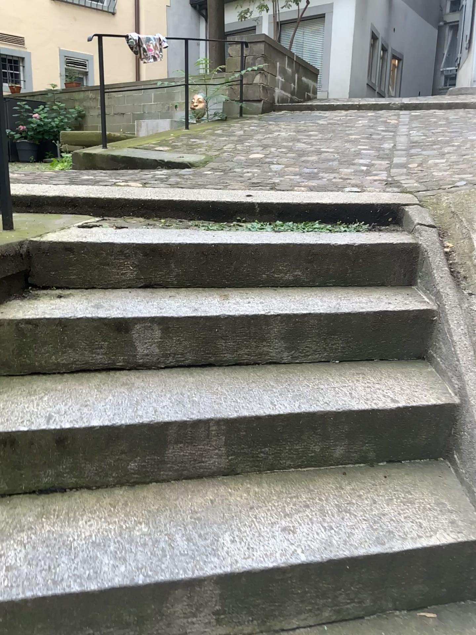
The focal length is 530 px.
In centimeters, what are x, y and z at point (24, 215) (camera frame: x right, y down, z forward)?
(-91, -41, 227)

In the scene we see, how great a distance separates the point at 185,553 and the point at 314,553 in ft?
0.91

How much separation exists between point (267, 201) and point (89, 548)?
6.08ft

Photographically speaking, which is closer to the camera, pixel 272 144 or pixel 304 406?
pixel 304 406

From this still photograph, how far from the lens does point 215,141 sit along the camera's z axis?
171 inches

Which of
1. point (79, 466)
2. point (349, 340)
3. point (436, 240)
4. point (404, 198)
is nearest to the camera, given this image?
point (79, 466)

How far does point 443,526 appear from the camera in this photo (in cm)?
125

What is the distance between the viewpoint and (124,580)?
3.44 feet

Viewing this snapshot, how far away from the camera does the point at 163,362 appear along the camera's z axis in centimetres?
164

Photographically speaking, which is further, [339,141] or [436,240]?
[339,141]

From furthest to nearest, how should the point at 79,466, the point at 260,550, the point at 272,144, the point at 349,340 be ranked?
the point at 272,144 > the point at 349,340 > the point at 79,466 > the point at 260,550

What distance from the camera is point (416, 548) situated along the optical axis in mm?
1188

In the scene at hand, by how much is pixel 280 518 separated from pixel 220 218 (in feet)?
4.91

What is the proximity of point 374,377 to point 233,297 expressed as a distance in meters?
0.53

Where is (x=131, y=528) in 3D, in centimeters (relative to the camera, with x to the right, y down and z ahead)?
(-24, 49, 119)

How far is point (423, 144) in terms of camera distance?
4.06 meters

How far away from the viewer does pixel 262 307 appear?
171 cm

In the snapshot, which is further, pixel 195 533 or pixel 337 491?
pixel 337 491

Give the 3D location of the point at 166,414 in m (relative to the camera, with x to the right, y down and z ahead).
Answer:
(-0.18, 0.27, 1.37)

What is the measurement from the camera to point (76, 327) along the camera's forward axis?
1577 millimetres

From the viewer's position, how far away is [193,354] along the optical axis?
1.66m

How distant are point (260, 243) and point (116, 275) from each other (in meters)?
0.53

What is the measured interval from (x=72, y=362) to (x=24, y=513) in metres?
0.47
